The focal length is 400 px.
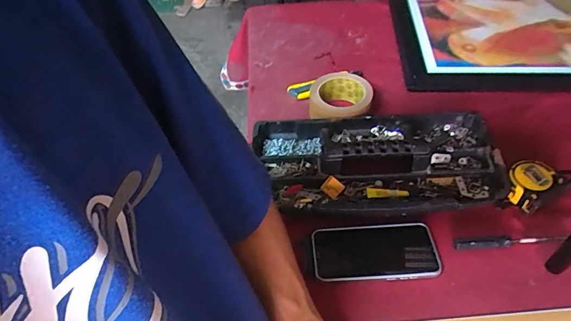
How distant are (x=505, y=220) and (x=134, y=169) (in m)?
0.52

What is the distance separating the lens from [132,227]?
0.21 m

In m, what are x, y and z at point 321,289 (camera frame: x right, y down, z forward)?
(0.045, 0.159, 0.488)

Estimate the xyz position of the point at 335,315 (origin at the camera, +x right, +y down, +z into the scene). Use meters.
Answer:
(0.058, 0.179, 0.457)

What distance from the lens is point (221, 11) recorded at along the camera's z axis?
2.54 meters

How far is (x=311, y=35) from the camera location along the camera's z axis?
34.88 inches

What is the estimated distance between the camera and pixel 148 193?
0.21 meters

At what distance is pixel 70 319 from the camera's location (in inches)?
6.41

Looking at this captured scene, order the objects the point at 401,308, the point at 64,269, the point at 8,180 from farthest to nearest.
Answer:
1. the point at 401,308
2. the point at 64,269
3. the point at 8,180

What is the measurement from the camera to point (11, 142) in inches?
5.26

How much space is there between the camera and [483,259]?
513 mm

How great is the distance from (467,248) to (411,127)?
0.21m

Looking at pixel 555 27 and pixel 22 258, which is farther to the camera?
pixel 555 27

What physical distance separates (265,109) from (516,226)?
432mm

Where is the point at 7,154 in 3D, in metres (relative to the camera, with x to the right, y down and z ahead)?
(-0.093, -0.002, 0.132)

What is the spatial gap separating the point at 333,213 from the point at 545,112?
0.42 metres

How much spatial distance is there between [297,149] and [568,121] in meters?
0.45

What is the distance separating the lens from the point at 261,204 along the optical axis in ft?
1.19

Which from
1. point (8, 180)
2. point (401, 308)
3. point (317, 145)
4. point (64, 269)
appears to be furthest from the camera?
point (317, 145)

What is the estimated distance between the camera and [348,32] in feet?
2.86

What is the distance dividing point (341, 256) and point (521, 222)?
0.825 ft

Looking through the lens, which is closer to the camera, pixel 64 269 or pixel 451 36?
pixel 64 269

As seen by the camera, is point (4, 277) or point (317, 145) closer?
point (4, 277)
